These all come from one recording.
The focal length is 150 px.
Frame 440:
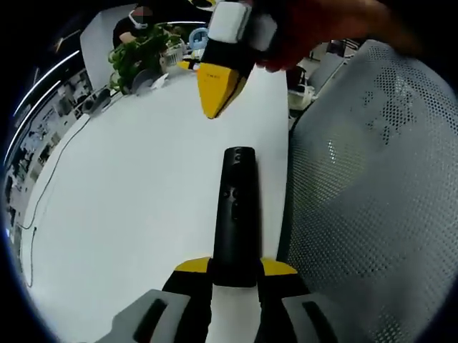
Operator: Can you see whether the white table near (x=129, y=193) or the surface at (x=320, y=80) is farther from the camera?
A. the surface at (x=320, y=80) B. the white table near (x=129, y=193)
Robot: A
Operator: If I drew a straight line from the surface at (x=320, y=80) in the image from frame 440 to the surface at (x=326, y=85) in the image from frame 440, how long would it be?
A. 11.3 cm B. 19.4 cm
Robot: A
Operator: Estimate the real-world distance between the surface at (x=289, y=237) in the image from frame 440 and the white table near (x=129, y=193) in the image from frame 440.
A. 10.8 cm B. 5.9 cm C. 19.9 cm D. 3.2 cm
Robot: C
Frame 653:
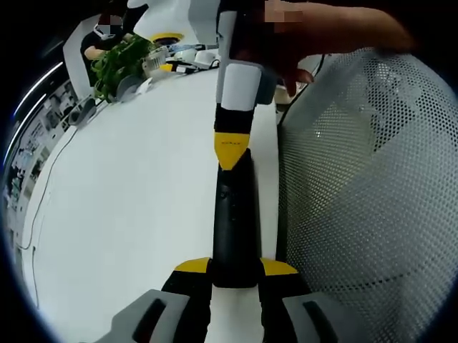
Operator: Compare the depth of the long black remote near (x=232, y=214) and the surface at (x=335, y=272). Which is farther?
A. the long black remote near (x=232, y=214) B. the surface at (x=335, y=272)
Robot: A
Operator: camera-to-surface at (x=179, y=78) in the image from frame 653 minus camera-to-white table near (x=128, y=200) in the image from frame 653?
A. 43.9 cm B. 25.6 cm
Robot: B
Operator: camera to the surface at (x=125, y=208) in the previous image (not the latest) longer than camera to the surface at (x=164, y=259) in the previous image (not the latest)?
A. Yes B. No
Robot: A
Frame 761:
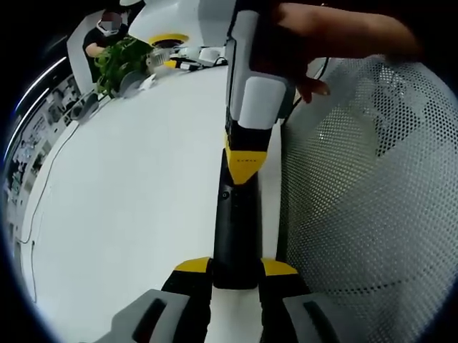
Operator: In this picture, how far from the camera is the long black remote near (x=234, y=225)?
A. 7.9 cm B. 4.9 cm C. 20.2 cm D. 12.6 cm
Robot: D
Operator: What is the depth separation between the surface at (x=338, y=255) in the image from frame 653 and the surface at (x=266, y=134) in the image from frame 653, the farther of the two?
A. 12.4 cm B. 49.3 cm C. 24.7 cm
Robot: A
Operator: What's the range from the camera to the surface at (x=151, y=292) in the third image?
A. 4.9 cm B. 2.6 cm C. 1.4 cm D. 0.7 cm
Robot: A
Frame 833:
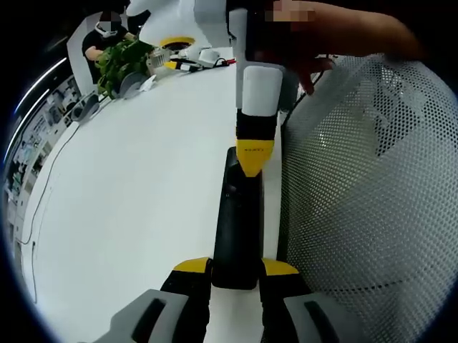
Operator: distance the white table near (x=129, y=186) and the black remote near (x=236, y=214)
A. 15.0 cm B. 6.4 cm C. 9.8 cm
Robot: A
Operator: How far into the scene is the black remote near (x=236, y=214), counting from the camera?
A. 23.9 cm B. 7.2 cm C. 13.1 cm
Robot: C
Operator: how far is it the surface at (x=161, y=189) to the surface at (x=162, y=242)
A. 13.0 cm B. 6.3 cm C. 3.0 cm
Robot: B
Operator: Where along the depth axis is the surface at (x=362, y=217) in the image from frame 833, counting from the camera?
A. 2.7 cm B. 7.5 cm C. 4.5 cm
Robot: B
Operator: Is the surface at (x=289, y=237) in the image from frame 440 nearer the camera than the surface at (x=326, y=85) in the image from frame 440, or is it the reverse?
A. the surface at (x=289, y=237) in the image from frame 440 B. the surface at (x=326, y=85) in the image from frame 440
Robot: A
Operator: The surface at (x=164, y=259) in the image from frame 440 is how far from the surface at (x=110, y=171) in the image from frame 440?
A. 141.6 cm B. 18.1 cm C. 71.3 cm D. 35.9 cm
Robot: B
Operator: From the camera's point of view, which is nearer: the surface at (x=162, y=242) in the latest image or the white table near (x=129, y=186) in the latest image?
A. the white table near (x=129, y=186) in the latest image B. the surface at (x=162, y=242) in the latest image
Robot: B
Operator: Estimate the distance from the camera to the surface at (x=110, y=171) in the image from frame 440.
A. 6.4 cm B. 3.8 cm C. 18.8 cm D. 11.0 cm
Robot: C
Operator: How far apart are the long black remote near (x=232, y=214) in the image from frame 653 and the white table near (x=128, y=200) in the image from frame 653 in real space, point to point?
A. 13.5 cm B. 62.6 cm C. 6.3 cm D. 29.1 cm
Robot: A
